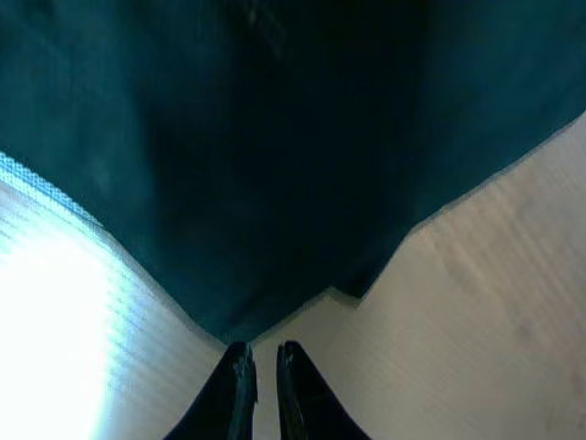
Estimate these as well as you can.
est. distance pixel (529, 132) to pixel (217, 374) (centimeters)	17.4
distant one of pixel (548, 300), pixel (391, 269)	pixel (548, 300)
pixel (536, 240) depth (centimeters)	30.3
pixel (217, 374) depth from viewpoint (centimeters)	7.3
camera-to-pixel (529, 132) distance (centimeters)	18.2
